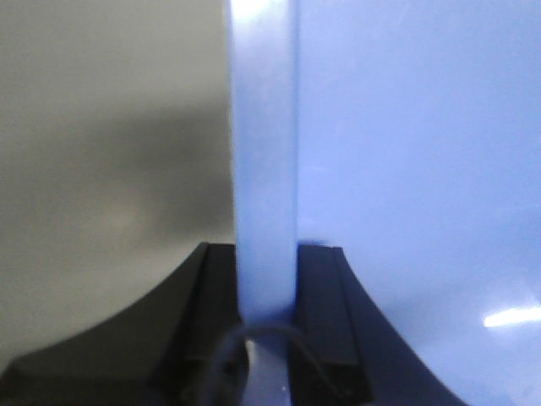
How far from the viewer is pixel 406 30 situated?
11.7 cm

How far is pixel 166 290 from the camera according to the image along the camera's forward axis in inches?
3.37

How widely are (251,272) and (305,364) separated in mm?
20

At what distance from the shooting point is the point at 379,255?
13.8 centimetres

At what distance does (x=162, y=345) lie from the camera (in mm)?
66

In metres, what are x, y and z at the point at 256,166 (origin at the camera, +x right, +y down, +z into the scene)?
(-0.001, -0.003, 0.077)

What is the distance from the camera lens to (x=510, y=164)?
134 millimetres

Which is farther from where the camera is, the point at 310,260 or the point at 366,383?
the point at 310,260

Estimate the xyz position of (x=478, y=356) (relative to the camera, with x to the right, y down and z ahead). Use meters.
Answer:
(0.083, 0.065, 0.160)

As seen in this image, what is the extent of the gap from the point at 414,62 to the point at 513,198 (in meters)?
0.058

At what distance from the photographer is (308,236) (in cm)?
12.9

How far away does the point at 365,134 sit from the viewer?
0.417 ft

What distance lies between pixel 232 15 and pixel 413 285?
0.113 meters

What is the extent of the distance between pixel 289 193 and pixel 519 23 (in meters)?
0.094

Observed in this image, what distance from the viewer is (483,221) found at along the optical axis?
0.139 meters

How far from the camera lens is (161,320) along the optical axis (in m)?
0.074

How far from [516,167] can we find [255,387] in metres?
0.104

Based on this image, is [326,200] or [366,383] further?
[326,200]

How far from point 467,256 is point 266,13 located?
0.374 feet

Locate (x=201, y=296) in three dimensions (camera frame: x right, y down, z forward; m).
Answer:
(-0.013, 0.024, 0.090)

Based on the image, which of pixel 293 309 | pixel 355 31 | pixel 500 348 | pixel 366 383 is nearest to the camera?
pixel 366 383

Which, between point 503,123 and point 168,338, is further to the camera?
point 503,123

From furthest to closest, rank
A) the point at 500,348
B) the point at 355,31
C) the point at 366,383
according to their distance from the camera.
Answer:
the point at 500,348
the point at 355,31
the point at 366,383
